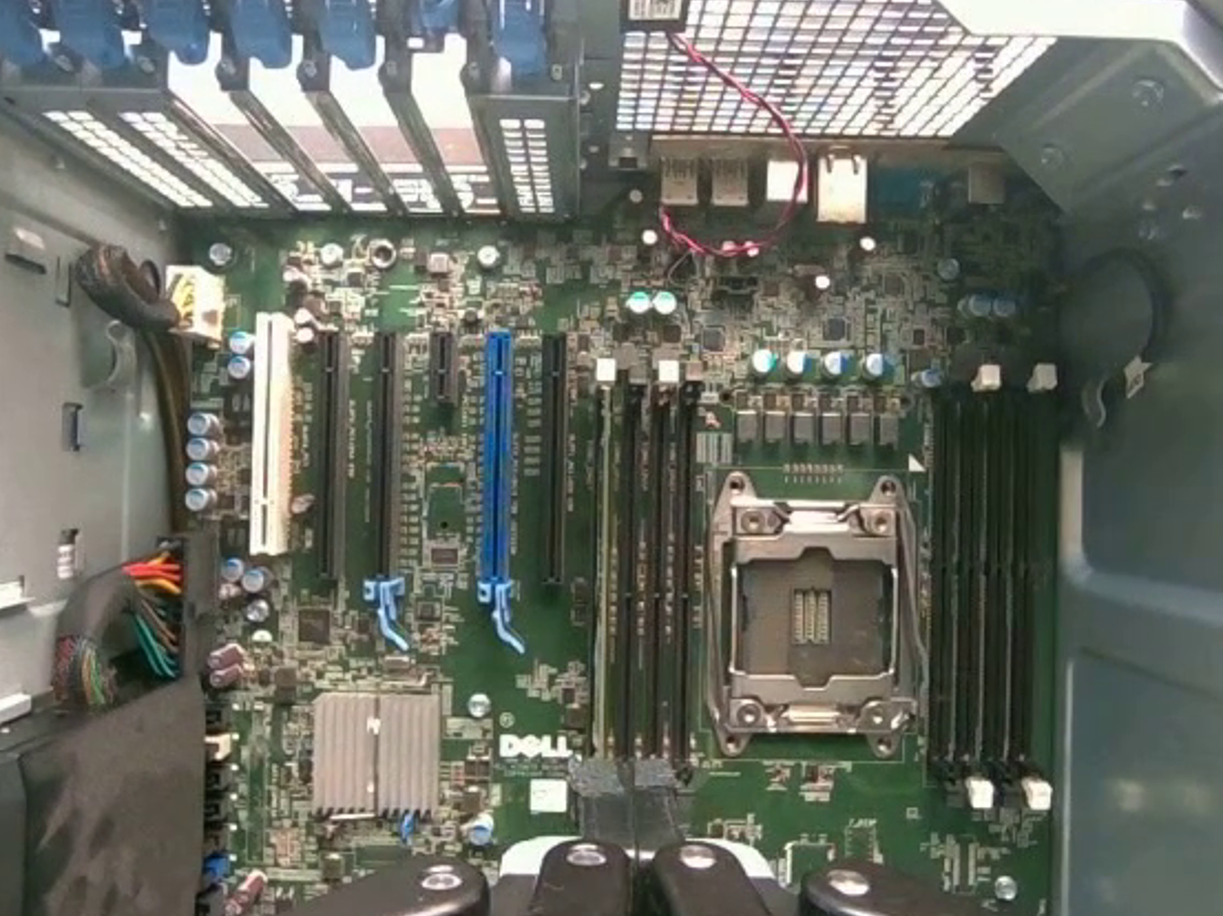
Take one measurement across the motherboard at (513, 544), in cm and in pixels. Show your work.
Real span ≈ 30.4 cm
Edge pixels: (223, 544), (1050, 546)
Span in pixels = sqrt((1050 - 223)^2 + (546 - 544)^2) = 827 px
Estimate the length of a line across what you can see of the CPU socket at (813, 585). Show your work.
Real span ≈ 8.4 cm
Edge pixels: (812, 732), (815, 500)
Span in pixels = sqrt((815 - 812)^2 + (732 - 500)^2) = 232 px
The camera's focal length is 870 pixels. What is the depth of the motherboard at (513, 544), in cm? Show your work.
Distance from the camera = focal length * real span / span in pixels = 870 * 30.4 / 827 = 32.0 cm
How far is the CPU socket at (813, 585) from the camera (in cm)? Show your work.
Distance from the camera = focal length * real span / span in pixels = 870 * 8.4 / 232 = 31.5 cm
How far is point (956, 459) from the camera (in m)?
0.320
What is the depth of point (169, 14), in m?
0.201
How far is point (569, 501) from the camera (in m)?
0.321
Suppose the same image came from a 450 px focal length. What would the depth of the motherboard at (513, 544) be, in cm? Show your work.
Distance from the camera = focal length * real span / span in pixels = 450 * 30.4 / 827 = 16.5 cm
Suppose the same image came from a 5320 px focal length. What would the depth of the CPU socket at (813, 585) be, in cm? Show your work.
Distance from the camera = focal length * real span / span in pixels = 5320 * 8.4 / 232 = 192.6 cm
